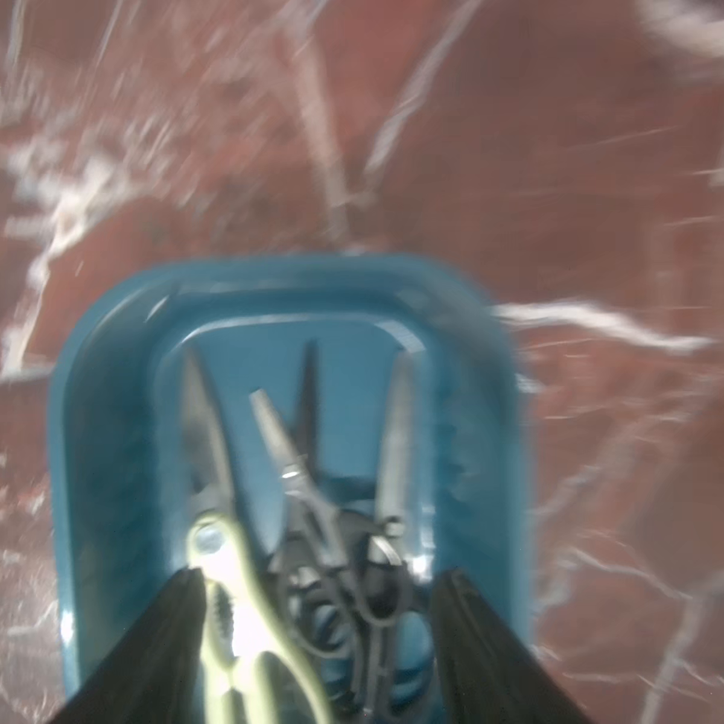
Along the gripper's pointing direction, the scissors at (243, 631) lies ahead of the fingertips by 2.3in.
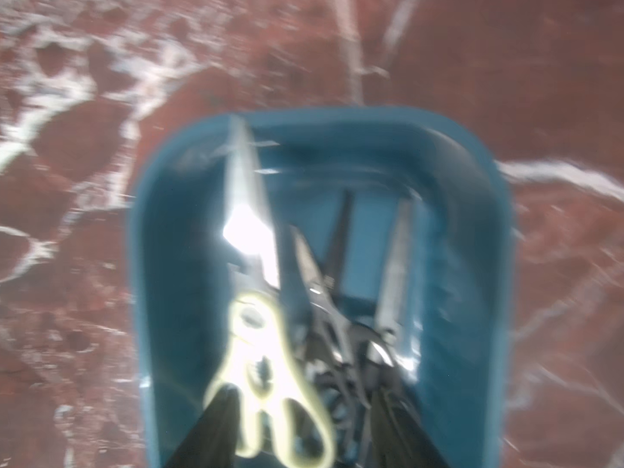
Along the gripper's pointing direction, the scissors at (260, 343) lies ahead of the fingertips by 2.0in.
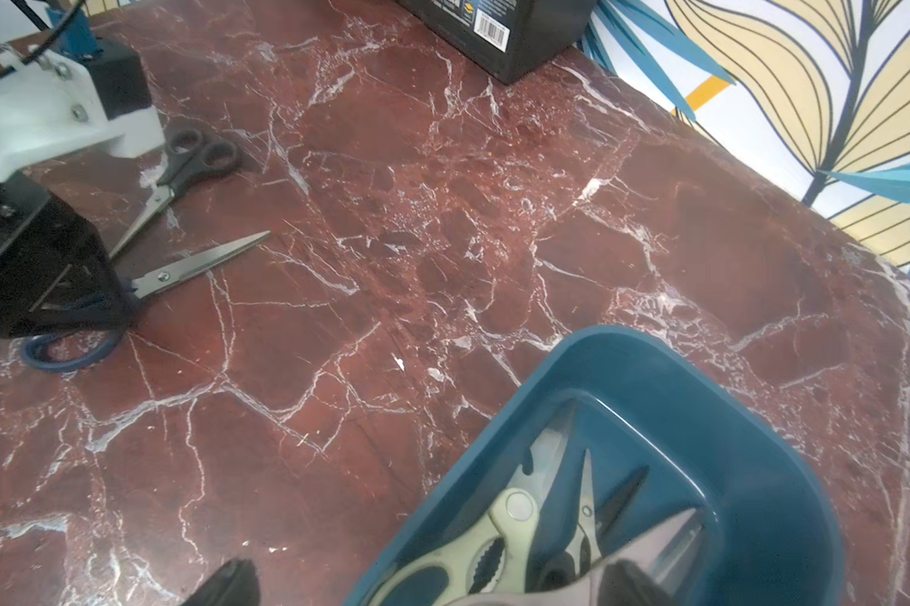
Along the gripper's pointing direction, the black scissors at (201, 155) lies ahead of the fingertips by 11.9in.
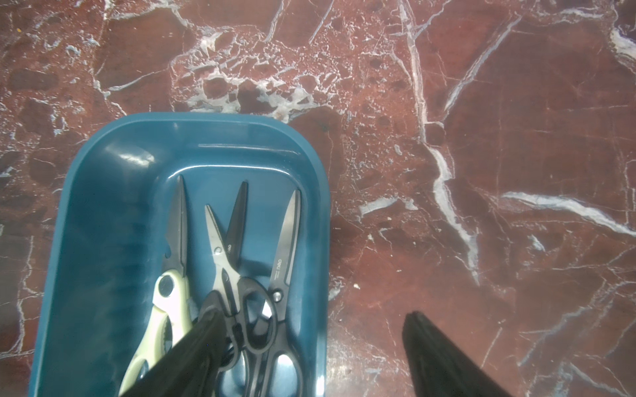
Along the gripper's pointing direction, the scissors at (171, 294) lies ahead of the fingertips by 2.4in.
